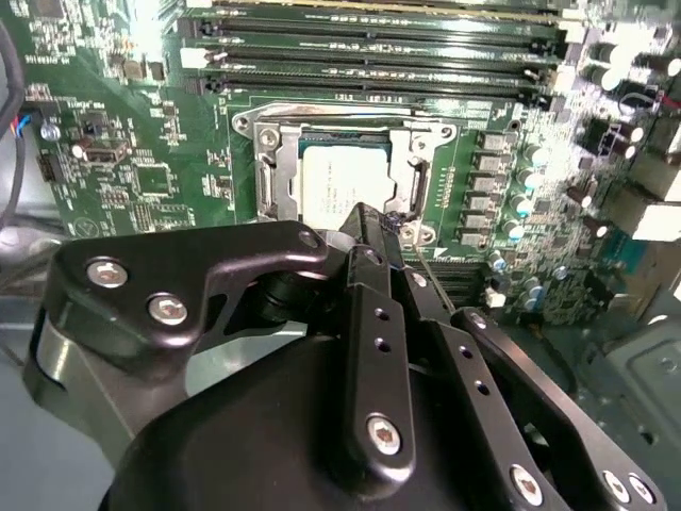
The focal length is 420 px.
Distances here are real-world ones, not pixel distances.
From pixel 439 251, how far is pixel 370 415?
0.18m

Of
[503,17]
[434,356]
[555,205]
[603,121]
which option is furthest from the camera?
[555,205]

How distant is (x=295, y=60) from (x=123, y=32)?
0.07 meters

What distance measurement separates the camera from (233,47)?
171 millimetres

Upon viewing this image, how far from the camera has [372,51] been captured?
0.17m

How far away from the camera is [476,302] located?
0.24 meters

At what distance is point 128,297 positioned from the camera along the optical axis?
0.221 feet

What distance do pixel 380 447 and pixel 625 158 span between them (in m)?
0.21

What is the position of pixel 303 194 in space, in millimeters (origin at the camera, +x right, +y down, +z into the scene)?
(-17, -28, 202)

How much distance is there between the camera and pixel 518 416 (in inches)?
3.96

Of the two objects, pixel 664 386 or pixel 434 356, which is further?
pixel 664 386

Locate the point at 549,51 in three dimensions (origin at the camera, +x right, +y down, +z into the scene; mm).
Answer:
(86, -82, 170)

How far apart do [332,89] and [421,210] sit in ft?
0.23

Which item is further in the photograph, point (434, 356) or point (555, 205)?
point (555, 205)

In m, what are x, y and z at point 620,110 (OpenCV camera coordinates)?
(0.130, -0.066, 0.193)

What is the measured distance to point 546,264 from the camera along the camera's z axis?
0.784ft

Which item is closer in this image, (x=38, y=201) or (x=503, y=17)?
(x=503, y=17)

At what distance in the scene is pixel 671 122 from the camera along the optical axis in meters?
0.19

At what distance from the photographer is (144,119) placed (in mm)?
189

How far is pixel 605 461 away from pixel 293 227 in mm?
86

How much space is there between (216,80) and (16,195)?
90mm

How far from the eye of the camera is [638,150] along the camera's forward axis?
203mm

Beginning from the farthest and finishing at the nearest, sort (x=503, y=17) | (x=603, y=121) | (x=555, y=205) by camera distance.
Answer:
(x=555, y=205) → (x=603, y=121) → (x=503, y=17)
